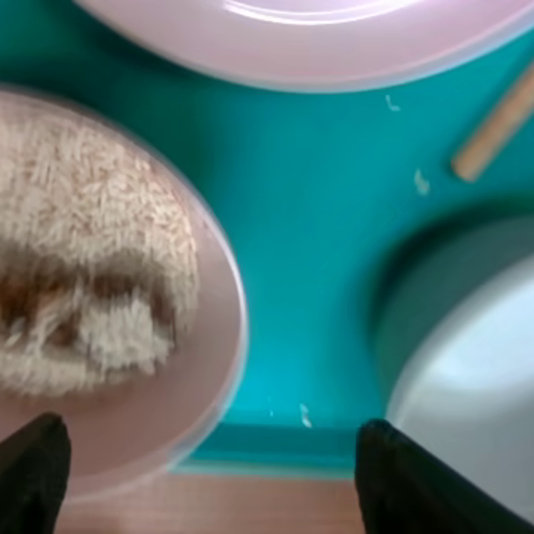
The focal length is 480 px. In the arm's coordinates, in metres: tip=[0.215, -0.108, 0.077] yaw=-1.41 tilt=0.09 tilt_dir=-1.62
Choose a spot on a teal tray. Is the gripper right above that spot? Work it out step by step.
Teal tray: pixel (300, 162)
Going straight down, the gripper lands at: (197, 308)
Gap right in the image ≈ 0.033 m
Gap up in the image ≈ 0.035 m
Image right, in the arm's axes = (cos(yaw), sin(yaw)) = (cos(-1.41), sin(-1.41)) = (0.160, -0.987)
Image up, in the arm's axes = (-sin(yaw), cos(yaw)) = (0.987, 0.160)
Move = gap right * image right + gap up * image up = 0.033 * (0.160, -0.987) + 0.035 * (0.987, 0.160) = (0.040, -0.027) m
Target = tip + move = (0.215, -0.108) + (0.040, -0.027) = (0.255, -0.135) m
Distance to move = sqrt(0.040^2 + (-0.027)^2) = 0.048 m
Lined up (within 0.02 m)? 0.048 >= 0.02, so no
